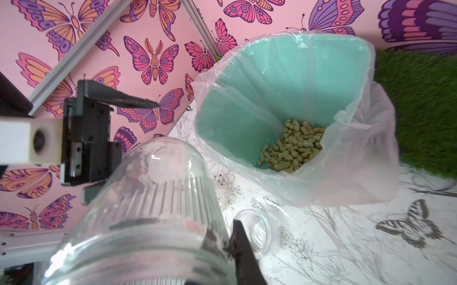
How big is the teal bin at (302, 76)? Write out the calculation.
Actual size ≈ 24.0 cm
Opposite edges: (289, 31), (301, 205)
Apparent size = √((301 − 289)² + (205 − 31)²) = 174 px
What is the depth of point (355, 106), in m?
0.161
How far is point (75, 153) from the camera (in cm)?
19.3
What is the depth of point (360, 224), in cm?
31.3
